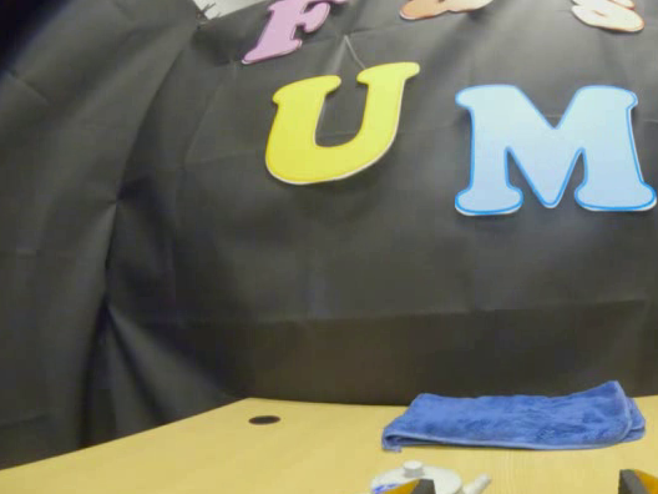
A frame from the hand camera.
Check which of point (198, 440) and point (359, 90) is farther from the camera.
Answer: Point (359, 90), by depth.
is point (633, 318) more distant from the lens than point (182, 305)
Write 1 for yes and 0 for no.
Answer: 0
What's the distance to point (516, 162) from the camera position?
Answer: 67.2 centimeters.
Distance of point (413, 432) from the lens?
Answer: 48.2 centimeters from the camera.
